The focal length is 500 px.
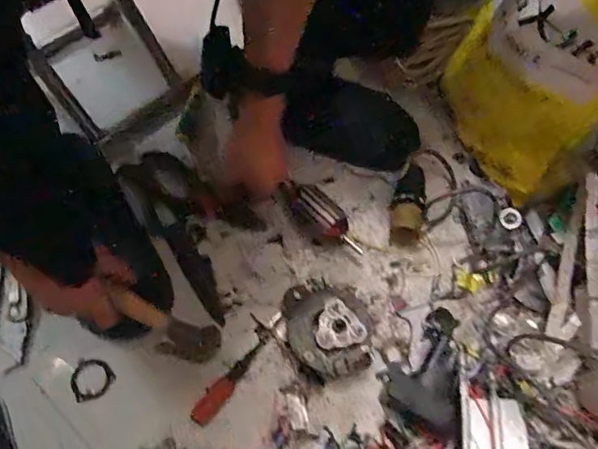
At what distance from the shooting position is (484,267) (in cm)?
66.9

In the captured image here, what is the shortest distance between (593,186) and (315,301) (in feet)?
1.184

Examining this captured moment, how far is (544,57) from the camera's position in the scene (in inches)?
21.61

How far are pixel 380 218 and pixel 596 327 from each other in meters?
0.291

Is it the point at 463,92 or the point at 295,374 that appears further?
the point at 463,92

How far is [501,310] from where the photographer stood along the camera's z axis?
639 millimetres

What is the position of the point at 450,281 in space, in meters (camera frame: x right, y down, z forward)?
(0.200, 0.076, 0.662)

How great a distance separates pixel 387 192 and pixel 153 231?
12.95 inches

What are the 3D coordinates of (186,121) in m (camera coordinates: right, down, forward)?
(-0.161, -0.147, 0.716)

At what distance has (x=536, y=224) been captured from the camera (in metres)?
0.640

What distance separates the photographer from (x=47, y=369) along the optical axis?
58.4 cm

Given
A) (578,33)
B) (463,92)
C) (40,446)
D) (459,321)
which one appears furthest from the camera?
(463,92)

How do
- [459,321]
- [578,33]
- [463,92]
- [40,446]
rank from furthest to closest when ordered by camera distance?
1. [463,92]
2. [459,321]
3. [40,446]
4. [578,33]

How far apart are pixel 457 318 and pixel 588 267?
0.544ft

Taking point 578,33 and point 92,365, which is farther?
point 92,365

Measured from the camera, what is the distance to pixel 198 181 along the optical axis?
0.703 metres

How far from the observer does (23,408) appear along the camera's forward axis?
568 millimetres

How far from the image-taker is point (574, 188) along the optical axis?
24.01 inches

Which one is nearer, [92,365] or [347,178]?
[92,365]

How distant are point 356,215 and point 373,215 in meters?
0.023

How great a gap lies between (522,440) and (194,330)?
39.0 centimetres

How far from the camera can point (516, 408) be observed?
1.818 feet

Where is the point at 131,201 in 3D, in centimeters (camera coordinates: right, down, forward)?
(-22.5, -3.1, 67.0)
